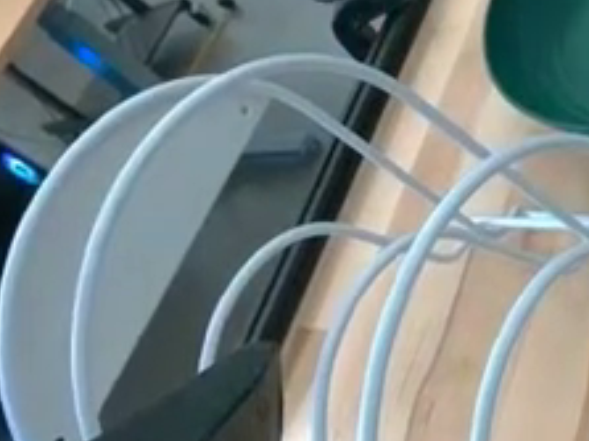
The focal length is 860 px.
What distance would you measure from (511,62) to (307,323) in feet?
0.68

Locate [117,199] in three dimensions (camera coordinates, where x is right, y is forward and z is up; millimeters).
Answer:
(-49, 253, 6)

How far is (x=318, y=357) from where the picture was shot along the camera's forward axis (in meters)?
0.52

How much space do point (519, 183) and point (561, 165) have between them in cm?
3.8

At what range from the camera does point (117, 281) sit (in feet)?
1.03

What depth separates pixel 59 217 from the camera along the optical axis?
29.9 centimetres

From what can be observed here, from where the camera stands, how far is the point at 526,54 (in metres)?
0.49

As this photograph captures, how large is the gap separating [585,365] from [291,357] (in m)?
0.21

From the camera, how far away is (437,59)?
604 millimetres

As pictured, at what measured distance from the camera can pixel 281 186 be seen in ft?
7.52

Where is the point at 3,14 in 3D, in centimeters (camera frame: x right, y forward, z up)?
(-61.0, 191.7, 43.9)

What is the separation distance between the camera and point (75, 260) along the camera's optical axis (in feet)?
0.99

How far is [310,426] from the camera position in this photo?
497 millimetres

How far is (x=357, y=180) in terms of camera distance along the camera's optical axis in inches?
23.23

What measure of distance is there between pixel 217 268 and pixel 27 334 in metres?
2.02

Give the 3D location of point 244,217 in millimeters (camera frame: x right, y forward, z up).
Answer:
(-126, 2338, 6)
